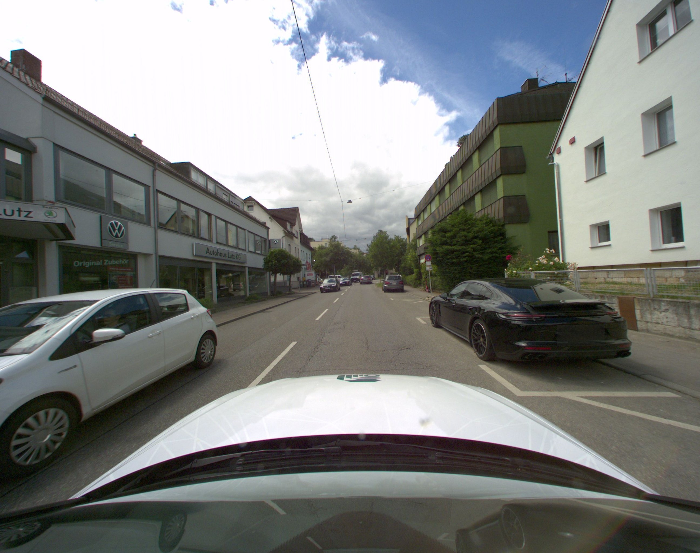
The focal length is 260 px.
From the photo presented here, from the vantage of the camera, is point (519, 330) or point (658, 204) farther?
point (658, 204)

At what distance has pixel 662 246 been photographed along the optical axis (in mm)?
7454

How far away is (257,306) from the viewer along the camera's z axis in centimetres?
1457

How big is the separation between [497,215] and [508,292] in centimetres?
1311

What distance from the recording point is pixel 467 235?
14727mm

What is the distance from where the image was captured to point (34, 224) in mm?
6597

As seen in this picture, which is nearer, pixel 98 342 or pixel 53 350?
pixel 53 350

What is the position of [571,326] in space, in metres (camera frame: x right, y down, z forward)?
(3.05, 0.72, 3.68)

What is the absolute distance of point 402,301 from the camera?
1472cm

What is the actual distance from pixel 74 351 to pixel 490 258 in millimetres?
15665

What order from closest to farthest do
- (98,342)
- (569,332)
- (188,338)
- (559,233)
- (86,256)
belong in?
(98,342) < (569,332) < (188,338) < (559,233) < (86,256)

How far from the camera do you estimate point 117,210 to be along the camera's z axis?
12085 millimetres

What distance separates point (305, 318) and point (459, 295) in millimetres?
5609

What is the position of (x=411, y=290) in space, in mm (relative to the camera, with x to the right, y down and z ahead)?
(5079, 1364, 23702)

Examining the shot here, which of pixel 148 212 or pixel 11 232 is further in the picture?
pixel 148 212

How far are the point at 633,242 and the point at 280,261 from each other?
67.2 feet

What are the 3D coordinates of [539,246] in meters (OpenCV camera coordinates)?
(10.51, -1.58, 14.90)

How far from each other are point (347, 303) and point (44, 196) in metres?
11.9

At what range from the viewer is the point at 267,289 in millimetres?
28620

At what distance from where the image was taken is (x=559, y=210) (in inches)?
435

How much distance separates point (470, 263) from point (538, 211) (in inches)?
198

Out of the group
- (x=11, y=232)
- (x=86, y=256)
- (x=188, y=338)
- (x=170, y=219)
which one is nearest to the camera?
(x=188, y=338)

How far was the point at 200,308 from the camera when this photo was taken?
4806mm
